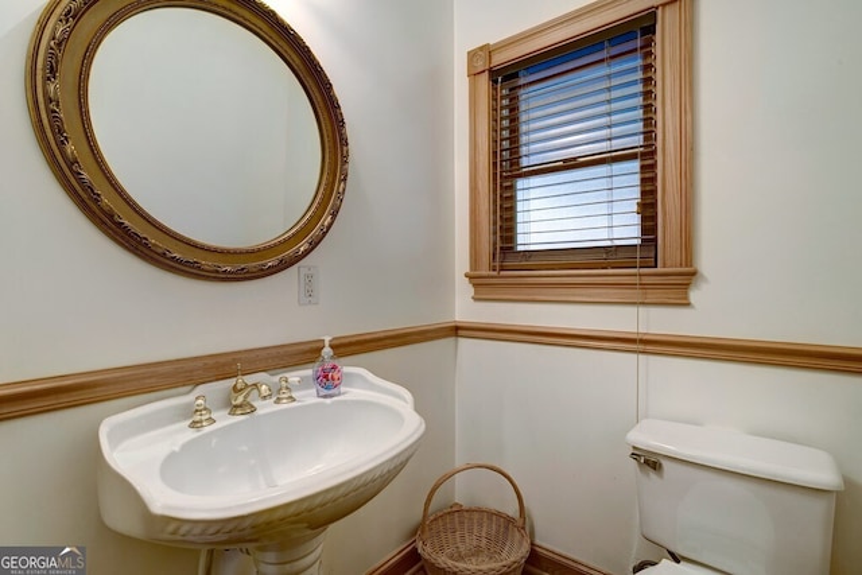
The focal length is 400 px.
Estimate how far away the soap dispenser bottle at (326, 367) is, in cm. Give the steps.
Edges: (325, 337), (329, 397)
Real size ≈ 16.8 cm
Size in the image = √((329 - 325)² + (397 - 337)²) = 60 px
Depth = focal length · real size / size in the image = 400 · 16.8 / 60 = 112.0 cm
